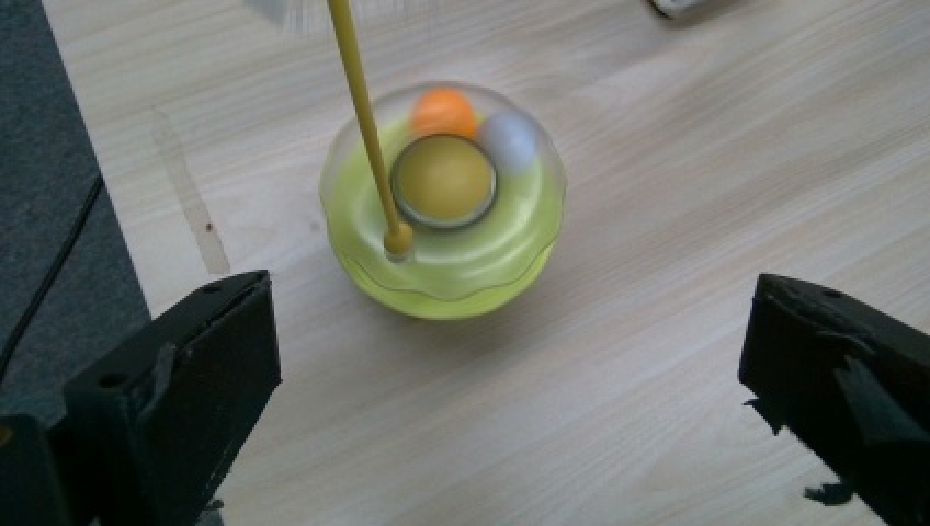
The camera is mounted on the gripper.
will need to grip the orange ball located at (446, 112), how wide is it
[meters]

Around 0.022 m across.

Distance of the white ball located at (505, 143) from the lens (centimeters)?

Roughly 16.7 cm.

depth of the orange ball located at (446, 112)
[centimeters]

It's about 17.0 cm away.

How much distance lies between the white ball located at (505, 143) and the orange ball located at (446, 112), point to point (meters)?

The distance is about 0.024 m.

